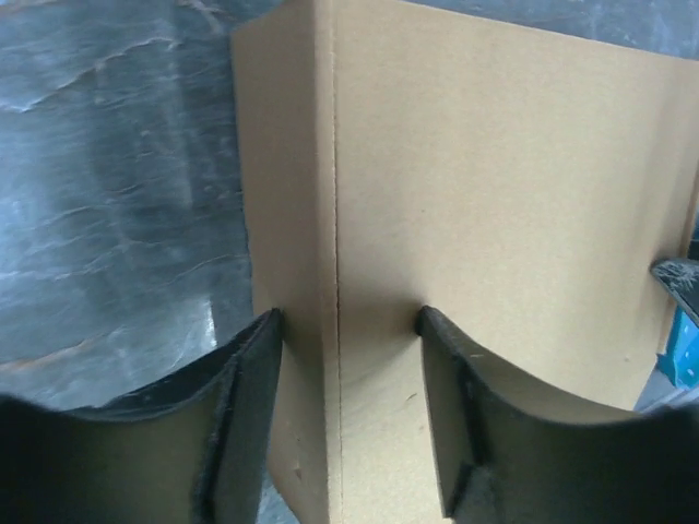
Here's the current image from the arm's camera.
From where the picture was taken, the paper box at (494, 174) is about 5.8 in away.
To reach the paper box, the hand has to go right.
